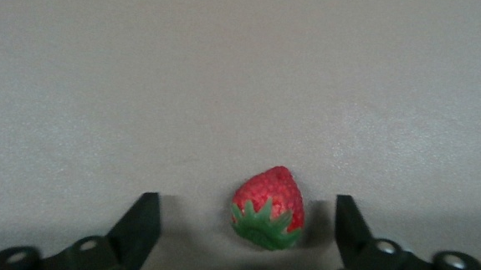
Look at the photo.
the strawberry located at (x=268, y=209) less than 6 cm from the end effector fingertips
yes
